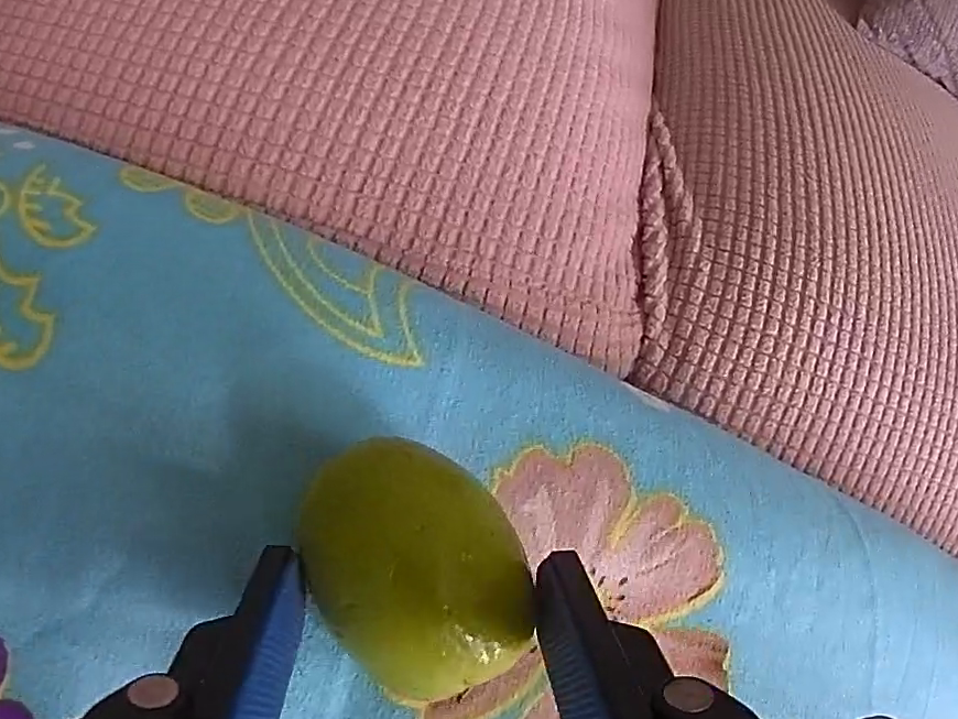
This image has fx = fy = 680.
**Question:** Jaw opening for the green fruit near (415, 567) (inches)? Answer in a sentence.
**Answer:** The green fruit near (415, 567) measures 1.4 in across.

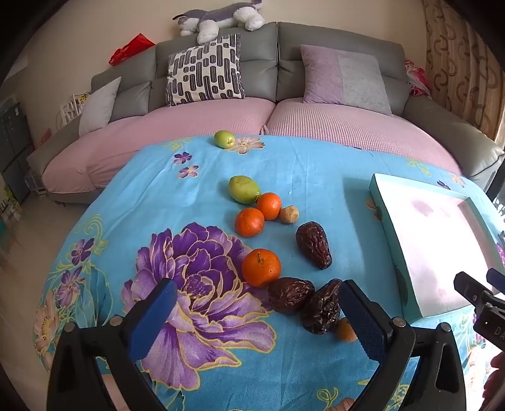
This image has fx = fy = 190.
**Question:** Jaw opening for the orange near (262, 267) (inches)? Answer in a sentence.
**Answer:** The orange near (262, 267) measures 1.5 in across.

